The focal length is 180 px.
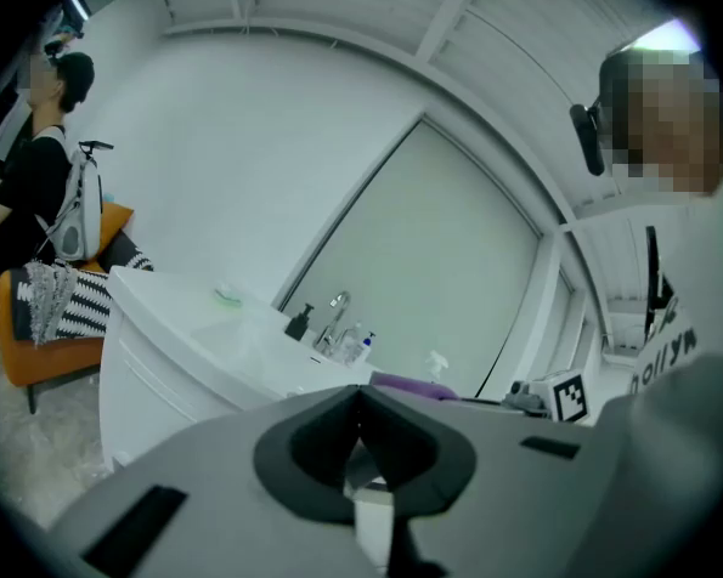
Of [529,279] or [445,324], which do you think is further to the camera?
[529,279]

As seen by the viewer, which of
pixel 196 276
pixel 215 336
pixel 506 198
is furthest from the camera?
pixel 506 198

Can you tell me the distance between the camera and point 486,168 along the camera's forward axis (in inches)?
48.15

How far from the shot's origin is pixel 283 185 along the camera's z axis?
0.756 metres

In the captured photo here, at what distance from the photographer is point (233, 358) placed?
39.2cm

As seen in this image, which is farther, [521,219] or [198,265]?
[521,219]

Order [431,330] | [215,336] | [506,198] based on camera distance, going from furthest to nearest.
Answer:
[506,198] → [431,330] → [215,336]

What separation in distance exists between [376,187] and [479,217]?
814 millimetres

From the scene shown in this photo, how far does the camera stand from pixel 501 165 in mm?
1141

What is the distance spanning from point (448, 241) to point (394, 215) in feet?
1.331

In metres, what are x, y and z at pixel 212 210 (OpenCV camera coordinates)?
(-0.694, -0.374, 0.681)

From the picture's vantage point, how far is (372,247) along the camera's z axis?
1016mm

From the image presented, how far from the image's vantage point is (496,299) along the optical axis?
1.224 meters

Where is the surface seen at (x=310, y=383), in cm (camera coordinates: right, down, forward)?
(-16.8, 31.0, 54.9)

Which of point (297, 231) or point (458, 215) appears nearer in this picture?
point (297, 231)

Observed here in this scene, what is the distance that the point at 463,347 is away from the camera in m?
1.150

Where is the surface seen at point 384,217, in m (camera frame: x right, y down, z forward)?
(0.135, -0.419, 1.037)

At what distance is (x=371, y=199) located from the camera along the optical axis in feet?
3.366

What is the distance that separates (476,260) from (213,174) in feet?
5.495

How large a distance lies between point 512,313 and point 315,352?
61.31 inches

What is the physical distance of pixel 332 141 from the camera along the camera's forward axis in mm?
811

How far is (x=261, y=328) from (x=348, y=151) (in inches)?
36.70

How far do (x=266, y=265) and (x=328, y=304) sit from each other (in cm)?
37.2
